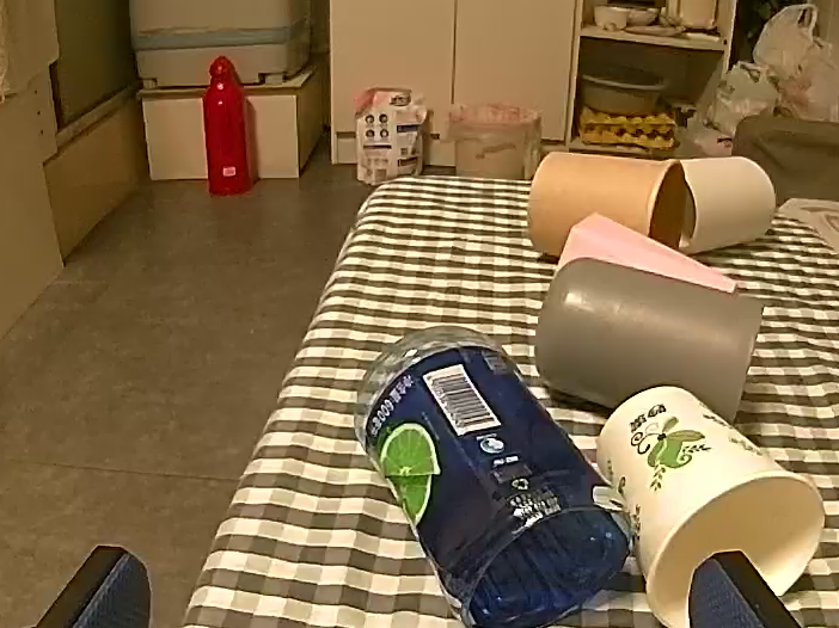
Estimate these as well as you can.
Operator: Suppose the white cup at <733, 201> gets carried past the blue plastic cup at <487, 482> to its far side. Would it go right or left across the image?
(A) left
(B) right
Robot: (A) left
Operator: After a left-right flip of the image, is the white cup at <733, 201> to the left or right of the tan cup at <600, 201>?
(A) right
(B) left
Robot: (B) left
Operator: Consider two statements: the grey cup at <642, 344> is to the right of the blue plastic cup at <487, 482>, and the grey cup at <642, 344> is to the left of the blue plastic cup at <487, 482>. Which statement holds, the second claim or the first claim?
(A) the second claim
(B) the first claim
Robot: (B) the first claim
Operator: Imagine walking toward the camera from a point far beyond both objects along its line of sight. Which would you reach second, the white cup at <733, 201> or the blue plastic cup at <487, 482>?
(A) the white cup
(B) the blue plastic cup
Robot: (B) the blue plastic cup
